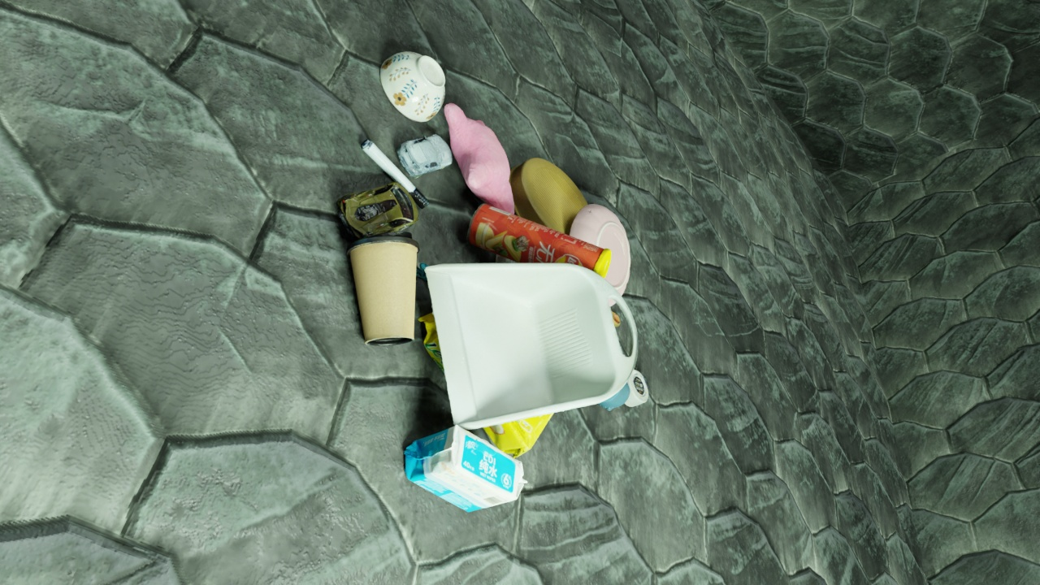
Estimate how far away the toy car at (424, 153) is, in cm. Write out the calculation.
Edges: (400, 163), (449, 146)
Physical size across the line of sight: about 8.0 cm
Size in the image = sqrt((449 - 400)^2 + (163 - 146)^2) = 52 px
Focal length: about 750 px
Distance from the camera = focal length * physical size / size in the image = 750 * 8.0 / 52 = 115.4 cm
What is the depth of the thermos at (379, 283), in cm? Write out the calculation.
Edges: (382, 235), (388, 343)
Physical size across the line of sight: about 13.7 cm
Size in the image = sqrt((388 - 382)^2 + (343 - 235)^2) = 108 px
Distance from the camera = focal length * physical size / size in the image = 750 * 13.7 / 108 = 95.1 cm
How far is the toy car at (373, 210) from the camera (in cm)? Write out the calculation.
Edges: (342, 223), (416, 202)
Physical size across the line of sight: about 10.5 cm
Size in the image = sqrt((416 - 342)^2 + (223 - 202)^2) = 77 px
Distance from the camera = focal length * physical size / size in the image = 750 * 10.5 / 77 = 102.3 cm
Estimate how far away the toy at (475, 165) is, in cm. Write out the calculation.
Edges: (454, 103), (502, 210)
Physical size across the line of sight: about 19.1 cm
Size in the image = sqrt((502 - 454)^2 + (210 - 103)^2) = 117 px
Distance from the camera = focal length * physical size / size in the image = 750 * 19.1 / 117 = 122.4 cm
